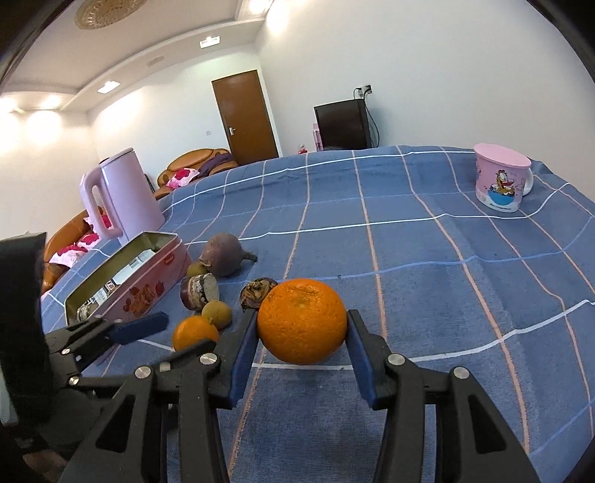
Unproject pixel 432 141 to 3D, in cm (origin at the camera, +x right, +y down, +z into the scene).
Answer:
(75.6, -65.1, 102.6)

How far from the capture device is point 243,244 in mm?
298

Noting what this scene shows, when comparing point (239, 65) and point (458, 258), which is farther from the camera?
point (239, 65)

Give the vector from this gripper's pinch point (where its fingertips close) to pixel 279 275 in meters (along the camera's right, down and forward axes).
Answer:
(-0.022, -0.017, 0.100)

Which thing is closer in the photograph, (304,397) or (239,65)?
(304,397)

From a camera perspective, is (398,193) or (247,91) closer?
(398,193)

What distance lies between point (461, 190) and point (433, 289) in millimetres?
257

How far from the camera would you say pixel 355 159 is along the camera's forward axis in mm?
371

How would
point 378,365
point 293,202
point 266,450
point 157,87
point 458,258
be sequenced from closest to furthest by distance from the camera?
point 378,365
point 266,450
point 458,258
point 293,202
point 157,87

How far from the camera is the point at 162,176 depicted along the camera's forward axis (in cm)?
318.5

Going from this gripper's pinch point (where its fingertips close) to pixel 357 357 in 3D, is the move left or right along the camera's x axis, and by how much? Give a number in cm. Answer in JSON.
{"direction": "right", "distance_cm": 2.2}

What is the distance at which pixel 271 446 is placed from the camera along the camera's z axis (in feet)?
0.319

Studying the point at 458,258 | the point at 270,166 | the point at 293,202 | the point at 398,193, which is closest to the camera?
the point at 458,258

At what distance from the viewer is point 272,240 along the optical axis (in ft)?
0.950

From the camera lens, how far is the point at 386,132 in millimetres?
1358

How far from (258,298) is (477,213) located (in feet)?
0.994

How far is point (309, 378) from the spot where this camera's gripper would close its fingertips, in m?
0.044

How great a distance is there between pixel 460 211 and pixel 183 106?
4.505 metres

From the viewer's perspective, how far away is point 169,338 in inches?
7.15

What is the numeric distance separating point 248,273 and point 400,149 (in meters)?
0.341

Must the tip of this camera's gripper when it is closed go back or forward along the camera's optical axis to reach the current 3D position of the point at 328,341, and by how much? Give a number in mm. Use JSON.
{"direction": "back", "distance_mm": 32}

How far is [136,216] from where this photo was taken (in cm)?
41.3

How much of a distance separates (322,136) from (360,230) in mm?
2033

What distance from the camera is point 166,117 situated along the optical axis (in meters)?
3.050

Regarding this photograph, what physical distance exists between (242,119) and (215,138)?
0.624m

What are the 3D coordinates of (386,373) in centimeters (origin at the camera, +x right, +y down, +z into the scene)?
(3.0, 4.2, 6.9)

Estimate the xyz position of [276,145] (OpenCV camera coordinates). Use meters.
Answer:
(-0.452, -2.150, 4.064)
